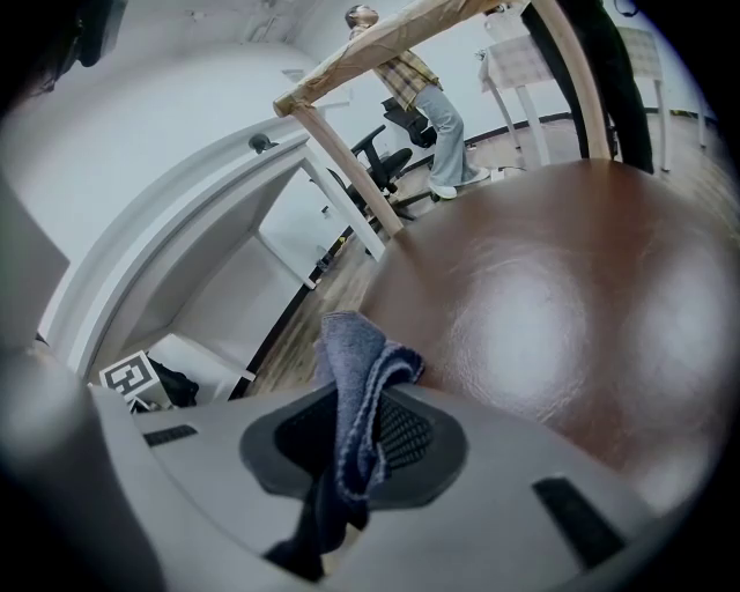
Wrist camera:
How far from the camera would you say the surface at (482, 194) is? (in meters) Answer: 0.18 meters.
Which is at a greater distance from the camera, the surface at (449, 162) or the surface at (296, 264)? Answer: The surface at (296, 264).
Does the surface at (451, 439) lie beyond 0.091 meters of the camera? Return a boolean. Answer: False
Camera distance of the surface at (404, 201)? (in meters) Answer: 1.20 meters.
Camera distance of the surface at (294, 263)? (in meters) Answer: 1.46 meters.
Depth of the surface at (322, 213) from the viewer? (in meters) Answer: 1.66 meters.
